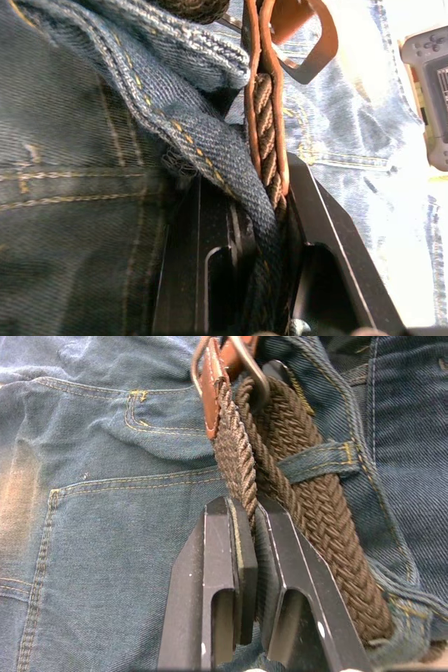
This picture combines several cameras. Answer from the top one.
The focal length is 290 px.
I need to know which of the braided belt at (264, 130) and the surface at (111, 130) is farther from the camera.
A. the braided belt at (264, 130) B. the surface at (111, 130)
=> B. the surface at (111, 130)
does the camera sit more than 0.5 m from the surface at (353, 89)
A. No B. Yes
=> A. No
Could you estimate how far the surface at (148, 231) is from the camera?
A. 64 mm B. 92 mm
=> B. 92 mm
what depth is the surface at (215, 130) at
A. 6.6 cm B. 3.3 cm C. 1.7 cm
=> A. 6.6 cm
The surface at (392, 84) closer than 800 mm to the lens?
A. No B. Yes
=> B. Yes
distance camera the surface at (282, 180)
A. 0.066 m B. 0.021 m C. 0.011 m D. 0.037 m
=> A. 0.066 m
